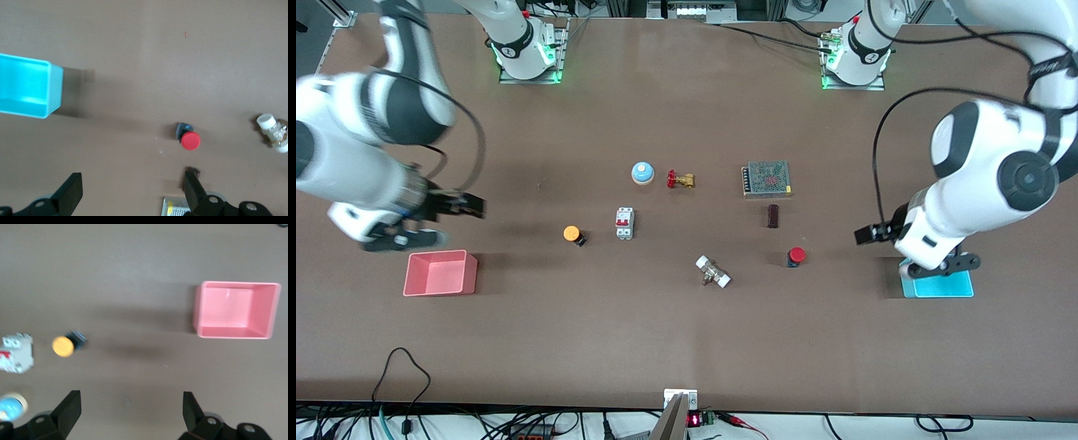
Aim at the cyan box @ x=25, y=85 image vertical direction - Up.
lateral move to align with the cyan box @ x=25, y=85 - 26 cm left.
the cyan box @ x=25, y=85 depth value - 39 cm.
